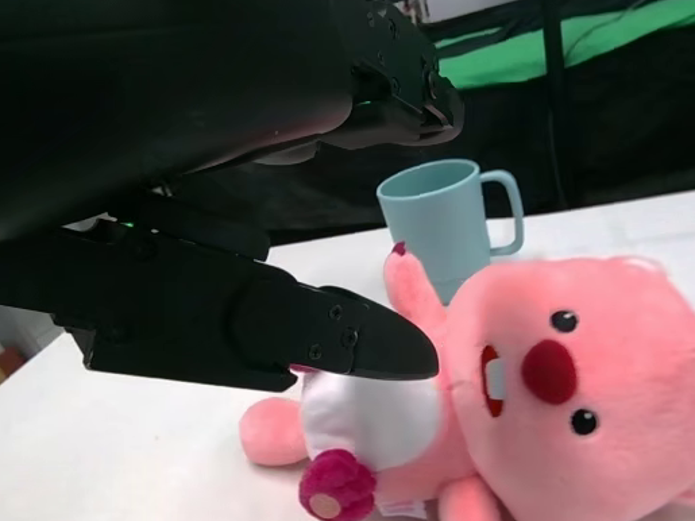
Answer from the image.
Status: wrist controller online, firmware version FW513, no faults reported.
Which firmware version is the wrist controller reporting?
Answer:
The wrist controller is reporting firmware version FW513.
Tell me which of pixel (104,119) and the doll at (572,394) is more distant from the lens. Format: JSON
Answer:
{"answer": "doll at (572,394)"}
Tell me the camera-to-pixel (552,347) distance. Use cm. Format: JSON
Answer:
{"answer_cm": 19.9}
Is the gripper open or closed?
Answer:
The gripper looks open, with a gap between its two dark fingers.
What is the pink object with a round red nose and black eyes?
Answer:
It is a plush toy animal.
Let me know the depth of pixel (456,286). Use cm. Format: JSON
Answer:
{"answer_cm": 42.9}
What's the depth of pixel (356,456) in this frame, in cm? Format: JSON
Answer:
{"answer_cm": 22.5}
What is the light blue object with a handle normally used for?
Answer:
It is normally used for holding drinks.
